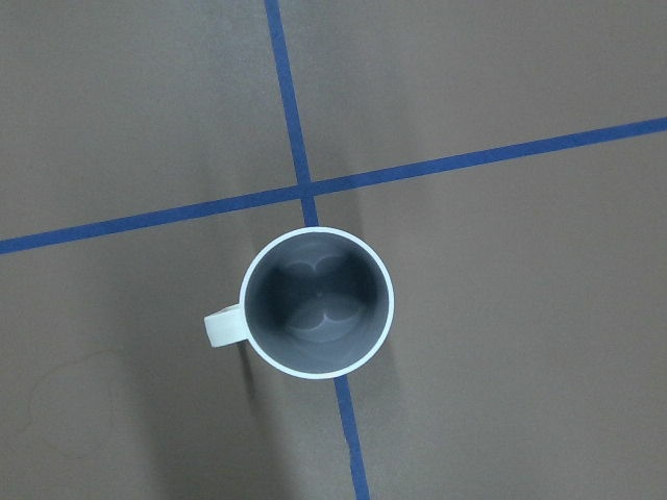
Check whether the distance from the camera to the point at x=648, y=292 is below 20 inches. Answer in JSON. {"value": true}
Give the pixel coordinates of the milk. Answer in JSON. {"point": null}
